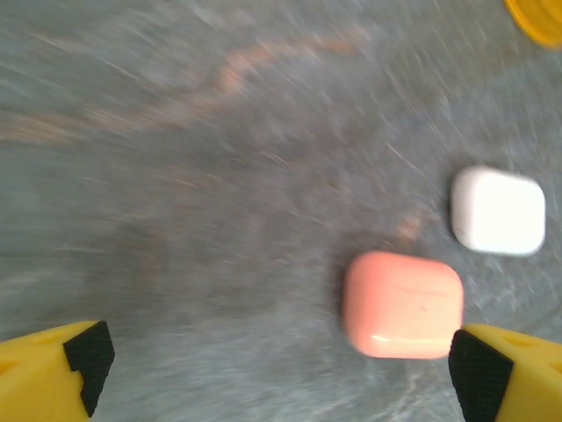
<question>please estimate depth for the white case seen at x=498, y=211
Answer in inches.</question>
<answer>Roughly 6.9 in.</answer>
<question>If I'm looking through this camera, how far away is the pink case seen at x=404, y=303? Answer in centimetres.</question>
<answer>It's 14.6 cm away.</answer>
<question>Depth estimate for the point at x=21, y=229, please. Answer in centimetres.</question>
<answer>Looks like 11.3 cm.</answer>
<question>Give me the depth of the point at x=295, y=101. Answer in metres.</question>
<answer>Roughly 0.159 m.</answer>
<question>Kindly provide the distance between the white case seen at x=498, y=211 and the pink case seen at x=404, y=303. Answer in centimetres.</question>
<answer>Around 7.7 cm.</answer>
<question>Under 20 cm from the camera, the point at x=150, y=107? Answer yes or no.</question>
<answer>yes</answer>
